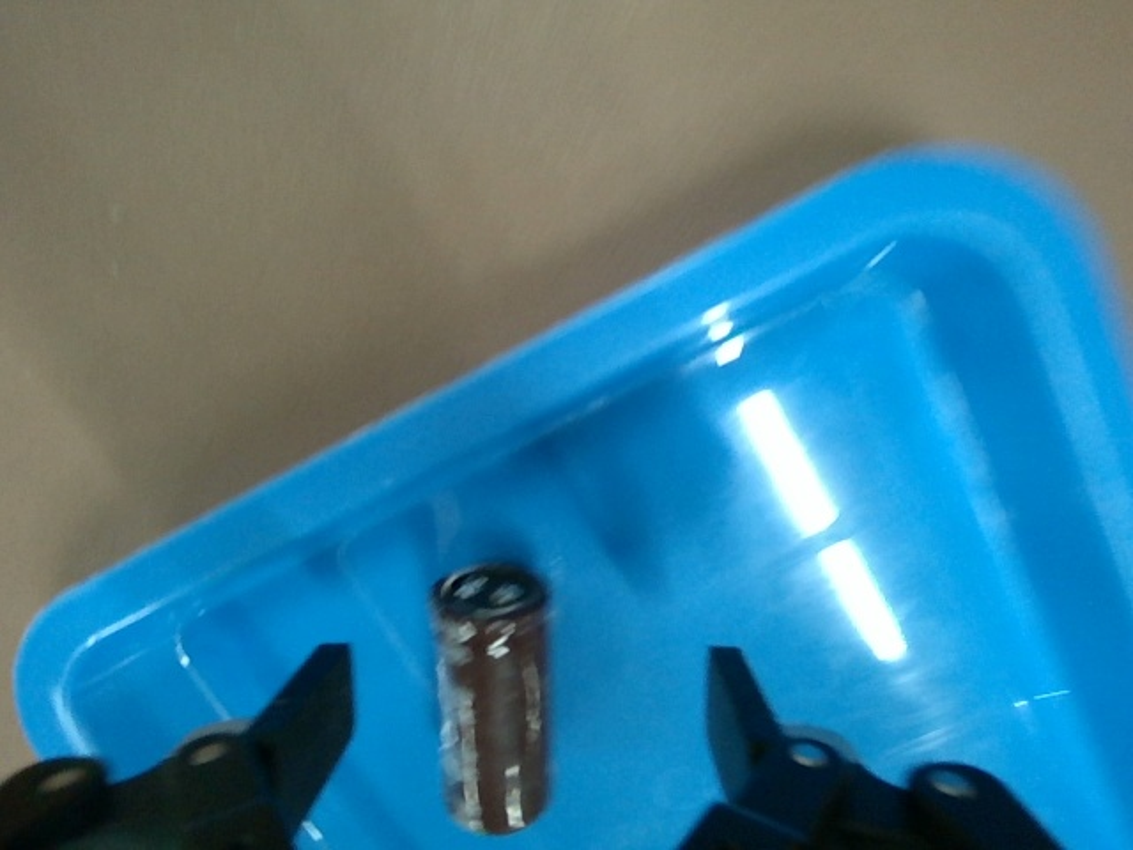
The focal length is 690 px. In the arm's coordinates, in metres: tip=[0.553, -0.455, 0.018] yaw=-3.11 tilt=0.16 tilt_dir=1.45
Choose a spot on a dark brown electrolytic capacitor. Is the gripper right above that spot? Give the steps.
Dark brown electrolytic capacitor: at (493, 709)
Going straight down, the gripper lands at: (530, 680)
Gap right in the picture ≈ -0.009 m
Gap up in the picture ≈ -0.006 m
Picture right, in the arm's axes = (cos(yaw), sin(yaw)) = (cos(-3.11), sin(-3.11)) = (-1.000, -0.032)
Picture up, in the arm's axes = (-sin(yaw), cos(yaw)) = (0.032, -1.000)
Move = gap right × picture right + gap up × picture up = -0.009 × (-1.000, -0.032) + (-0.006) × (0.032, -1.000) = (0.009, 0.006) m
Goal = tip + move = (0.553, -0.455) + (0.009, 0.006) = (0.562, -0.449) m
Distance to move = √(0.009² + 0.006²) = 0.011 m
Lined up (within 0.02 m)? 0.011 < 0.02, so yes
